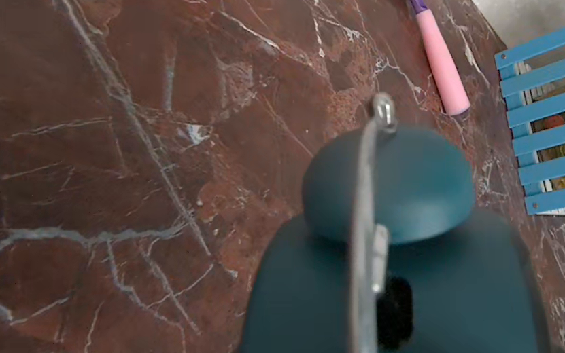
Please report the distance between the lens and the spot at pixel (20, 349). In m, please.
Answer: 0.19 m
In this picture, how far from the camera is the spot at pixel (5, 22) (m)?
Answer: 0.20 m
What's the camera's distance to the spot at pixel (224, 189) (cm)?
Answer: 25 cm
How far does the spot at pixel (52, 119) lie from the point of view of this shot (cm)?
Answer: 21 cm
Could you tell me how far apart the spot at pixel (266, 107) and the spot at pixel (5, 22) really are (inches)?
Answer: 5 in
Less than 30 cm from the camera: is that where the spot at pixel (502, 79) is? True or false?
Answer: False
